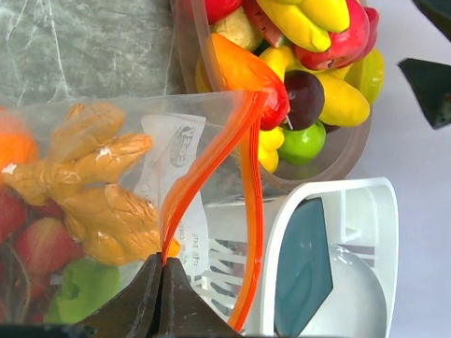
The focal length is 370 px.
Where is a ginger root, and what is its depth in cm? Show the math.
Location: (112, 220)
Opposite edges: (67, 226), (148, 135)
Apparent size = sqrt((148 - 67)**2 + (226 - 135)**2) = 122 px
True size ~ 8.2 cm
Distance = focal length * true size / apparent size = 370 * 8.2 / 122 = 24.9 cm
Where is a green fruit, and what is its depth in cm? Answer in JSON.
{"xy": [303, 144], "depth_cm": 54.3}
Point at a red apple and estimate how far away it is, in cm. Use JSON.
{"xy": [348, 43], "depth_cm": 38.8}
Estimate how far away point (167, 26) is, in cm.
44.3
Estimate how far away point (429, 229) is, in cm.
63.4
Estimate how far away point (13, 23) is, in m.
0.318
